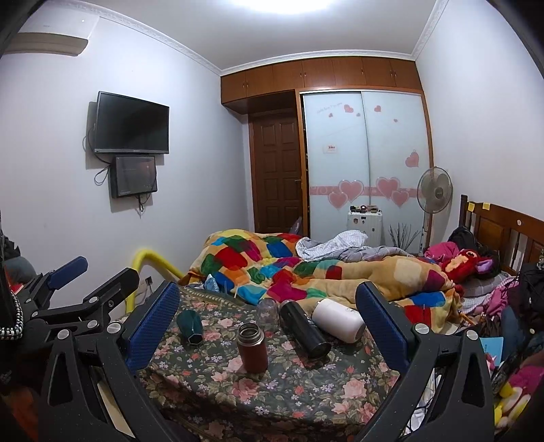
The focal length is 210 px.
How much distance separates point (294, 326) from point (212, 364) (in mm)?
231

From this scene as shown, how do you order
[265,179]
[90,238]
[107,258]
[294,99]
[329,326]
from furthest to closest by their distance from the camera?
[265,179] > [294,99] > [107,258] > [90,238] > [329,326]

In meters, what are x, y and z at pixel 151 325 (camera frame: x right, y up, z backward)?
(-0.059, -0.052, -0.088)

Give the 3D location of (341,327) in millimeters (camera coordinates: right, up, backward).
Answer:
(183, -248, -441)

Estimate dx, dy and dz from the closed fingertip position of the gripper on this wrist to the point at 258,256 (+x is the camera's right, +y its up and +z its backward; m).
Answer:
(-0.042, -0.148, -1.081)

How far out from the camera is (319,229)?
242.2cm

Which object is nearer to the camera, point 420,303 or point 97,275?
point 420,303

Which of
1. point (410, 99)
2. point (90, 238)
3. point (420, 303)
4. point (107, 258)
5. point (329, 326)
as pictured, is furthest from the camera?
point (410, 99)

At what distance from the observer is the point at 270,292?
847 millimetres

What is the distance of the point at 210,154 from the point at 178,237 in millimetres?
1090

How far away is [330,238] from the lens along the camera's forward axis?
7.822 ft

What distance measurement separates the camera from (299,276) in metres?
1.024

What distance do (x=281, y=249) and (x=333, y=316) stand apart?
0.853 metres

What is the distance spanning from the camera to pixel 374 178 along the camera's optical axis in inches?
81.23

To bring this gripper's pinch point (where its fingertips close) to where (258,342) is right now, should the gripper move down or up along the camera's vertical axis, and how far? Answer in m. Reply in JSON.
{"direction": "down", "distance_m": 0.199}

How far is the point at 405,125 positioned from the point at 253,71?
1.985m

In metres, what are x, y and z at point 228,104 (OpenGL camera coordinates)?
(-0.496, 1.646, -2.504)

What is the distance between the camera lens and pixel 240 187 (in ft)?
10.166

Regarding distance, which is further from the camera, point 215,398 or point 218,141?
point 218,141

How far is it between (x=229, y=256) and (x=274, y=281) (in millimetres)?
274

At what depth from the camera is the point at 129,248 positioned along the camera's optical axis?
52.30 inches

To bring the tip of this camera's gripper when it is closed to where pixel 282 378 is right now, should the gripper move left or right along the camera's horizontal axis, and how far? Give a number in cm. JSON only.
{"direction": "right", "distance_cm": 3.7}

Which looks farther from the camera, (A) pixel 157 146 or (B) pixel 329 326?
(A) pixel 157 146

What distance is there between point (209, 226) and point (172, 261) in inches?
28.01

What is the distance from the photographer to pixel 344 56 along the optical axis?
5.830ft

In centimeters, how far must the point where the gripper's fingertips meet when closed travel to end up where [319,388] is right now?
38.7

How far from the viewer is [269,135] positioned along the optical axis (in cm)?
299.2
